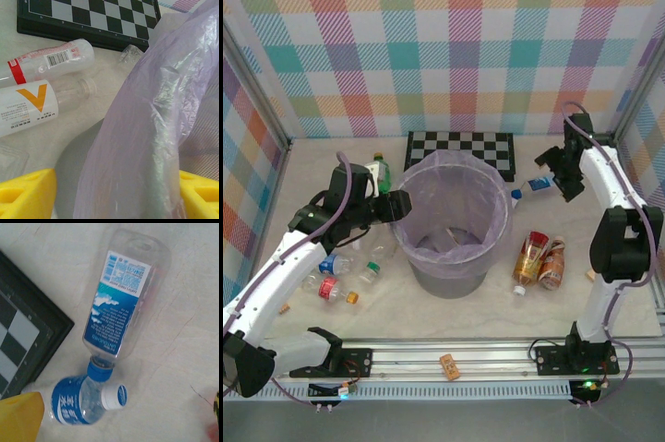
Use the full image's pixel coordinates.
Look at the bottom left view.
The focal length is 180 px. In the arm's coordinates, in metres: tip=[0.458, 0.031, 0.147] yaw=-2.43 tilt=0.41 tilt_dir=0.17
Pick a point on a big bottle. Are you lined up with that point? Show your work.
Big bottle: at (123, 300)
Spot straight below the gripper: (166, 336)
Offset right in the picture ~ -0.032 m
Offset up in the picture ~ 0.044 m
Picture right, in the arm's axes = (cos(yaw), sin(yaw)) = (cos(-2.43), sin(-2.43)) = (-0.757, -0.653)
Picture up, in the arm's axes = (-sin(yaw), cos(yaw)) = (0.653, -0.757)
Move = offset right * picture right + offset up * picture up = -0.032 * (-0.757, -0.653) + 0.044 * (0.653, -0.757) = (0.053, -0.012) m
Target = tip + move = (0.458, 0.031) + (0.053, -0.012) = (0.511, 0.019) m
Distance to move = sqrt(0.053**2 + (-0.012)**2) = 0.054 m
Lined up (within 0.02 m)? 0.054 >= 0.02, so no
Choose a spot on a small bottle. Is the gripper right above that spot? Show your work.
Small bottle: at (75, 405)
Spot straight below the gripper: (166, 336)
Offset right in the picture ~ -0.093 m
Offset up in the picture ~ -0.077 m
Picture right, in the arm's axes = (cos(yaw), sin(yaw)) = (cos(-2.43), sin(-2.43)) = (-0.757, -0.653)
Picture up, in the arm's axes = (-sin(yaw), cos(yaw)) = (0.653, -0.757)
Move = offset right * picture right + offset up * picture up = -0.093 * (-0.757, -0.653) + (-0.077) * (0.653, -0.757) = (0.020, 0.119) m
Target = tip + move = (0.458, 0.031) + (0.020, 0.119) = (0.478, 0.150) m
Distance to move = sqrt(0.020**2 + 0.119**2) = 0.121 m
Lined up (within 0.02 m)? 0.121 >= 0.02, so no
